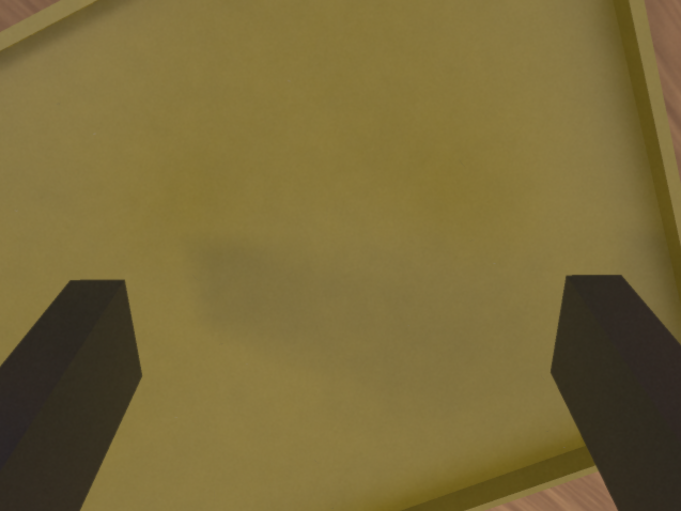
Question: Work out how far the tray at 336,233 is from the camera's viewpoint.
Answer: Around 0.155 m.

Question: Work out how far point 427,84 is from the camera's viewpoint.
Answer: Around 0.139 m.

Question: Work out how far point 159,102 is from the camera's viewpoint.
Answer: Around 0.138 m.

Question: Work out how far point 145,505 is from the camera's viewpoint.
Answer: Around 0.196 m.

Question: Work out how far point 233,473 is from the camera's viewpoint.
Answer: Around 0.191 m.

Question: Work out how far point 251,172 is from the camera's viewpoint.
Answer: Around 0.147 m.

